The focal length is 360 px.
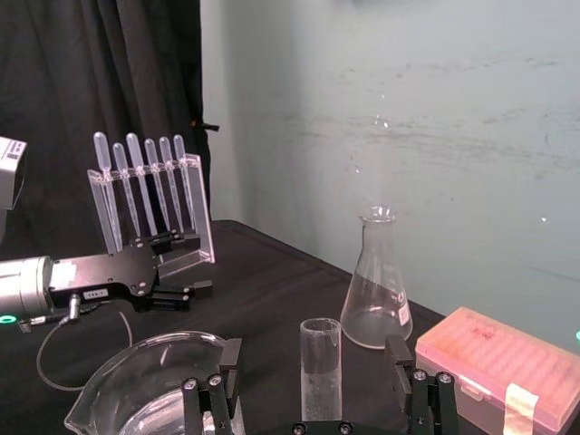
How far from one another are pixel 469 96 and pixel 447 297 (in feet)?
1.30

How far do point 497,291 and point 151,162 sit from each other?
0.64 m

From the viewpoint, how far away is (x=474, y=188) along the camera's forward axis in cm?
62.9

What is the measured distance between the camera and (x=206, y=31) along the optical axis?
1.21 m

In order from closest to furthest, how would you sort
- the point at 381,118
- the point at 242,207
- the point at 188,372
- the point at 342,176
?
the point at 188,372
the point at 381,118
the point at 342,176
the point at 242,207

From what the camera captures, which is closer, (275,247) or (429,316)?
(429,316)

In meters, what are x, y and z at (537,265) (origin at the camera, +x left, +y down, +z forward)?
(-0.400, 0.070, 0.580)

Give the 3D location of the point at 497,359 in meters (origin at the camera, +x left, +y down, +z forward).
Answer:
(-0.169, 0.113, 0.294)

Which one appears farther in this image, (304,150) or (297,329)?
(304,150)

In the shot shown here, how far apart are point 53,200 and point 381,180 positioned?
3.043ft

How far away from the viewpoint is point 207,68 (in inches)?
49.81

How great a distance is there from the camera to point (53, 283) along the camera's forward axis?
12.85 inches

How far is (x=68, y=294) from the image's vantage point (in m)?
0.33

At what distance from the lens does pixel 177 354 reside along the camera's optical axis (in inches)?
10.05

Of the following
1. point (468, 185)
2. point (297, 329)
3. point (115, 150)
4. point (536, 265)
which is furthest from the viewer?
point (468, 185)

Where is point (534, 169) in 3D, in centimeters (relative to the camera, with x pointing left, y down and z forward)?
(-37.3, -8.3, 54.8)

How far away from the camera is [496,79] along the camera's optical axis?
0.56 meters

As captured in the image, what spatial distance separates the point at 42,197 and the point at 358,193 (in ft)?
2.93

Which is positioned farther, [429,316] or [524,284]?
[524,284]

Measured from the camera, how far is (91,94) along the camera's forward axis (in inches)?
37.27

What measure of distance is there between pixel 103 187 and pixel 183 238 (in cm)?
17.5

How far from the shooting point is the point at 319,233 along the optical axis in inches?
40.28

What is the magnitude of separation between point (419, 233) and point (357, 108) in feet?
1.00
